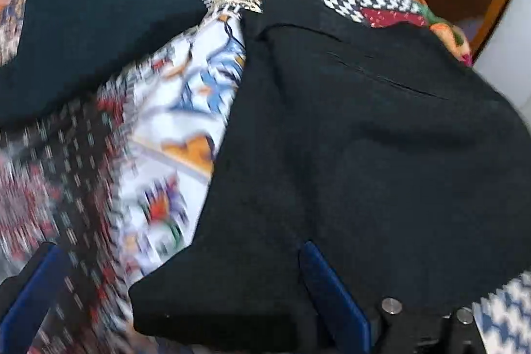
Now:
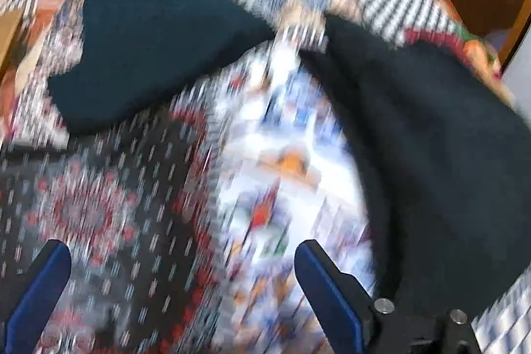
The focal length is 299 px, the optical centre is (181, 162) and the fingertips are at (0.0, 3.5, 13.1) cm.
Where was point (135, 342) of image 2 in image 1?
[52, 341]
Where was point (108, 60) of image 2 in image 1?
[41, 52]
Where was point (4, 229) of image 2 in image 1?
out of view
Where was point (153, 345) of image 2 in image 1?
[67, 345]
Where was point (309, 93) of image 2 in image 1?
[227, 75]
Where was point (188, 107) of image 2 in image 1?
[110, 94]
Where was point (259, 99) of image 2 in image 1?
[172, 83]
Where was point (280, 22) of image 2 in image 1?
[212, 4]
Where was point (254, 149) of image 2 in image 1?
[160, 136]
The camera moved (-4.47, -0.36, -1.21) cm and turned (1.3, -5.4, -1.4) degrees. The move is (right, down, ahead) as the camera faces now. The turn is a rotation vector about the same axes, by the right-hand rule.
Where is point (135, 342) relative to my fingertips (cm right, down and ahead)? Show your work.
Match in image 1: (52, 341)
Lens distortion: too large to triangulate
Estimated depth ≈ 17.6 cm
Right of the camera ≈ -3.2 cm
Down from the camera ≈ 12.3 cm
Offset = (right, down, depth) − fingertips = (-3.2, 12.3, 17.6) − (0.0, 3.5, 13.1) = (-3.2, 8.8, 4.5) cm
Would closing now pinch that exact spot? no
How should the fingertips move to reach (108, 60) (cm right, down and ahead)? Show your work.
Match in image 1: (41, 52)
Lens distortion: too large to triangulate
Estimated depth ≈ 33.2 cm
Right of the camera ≈ -8.6 cm
Down from the camera ≈ -12.0 cm
Offset = (right, down, depth) − fingertips = (-8.6, -12.0, 33.2) − (0.0, 3.5, 13.1) = (-8.6, -15.5, 20.1) cm
Would closing now pinch that exact spot? no
